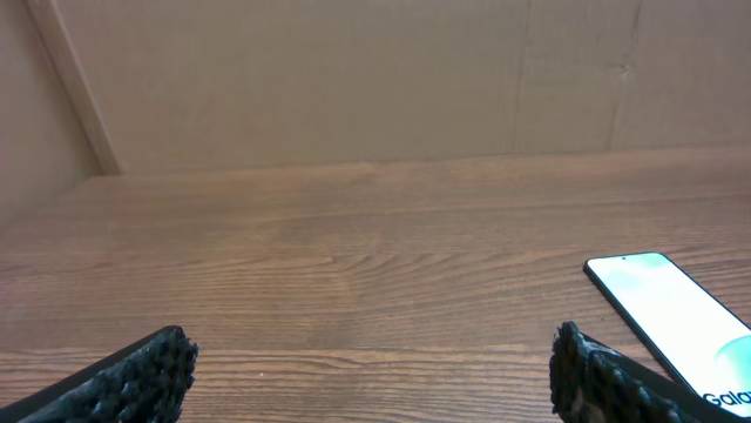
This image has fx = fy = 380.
Counting only the direction the gripper points, the phone is ahead of the jaw tips by 5.5 inches.
From the hand's current position, the phone is to the right.
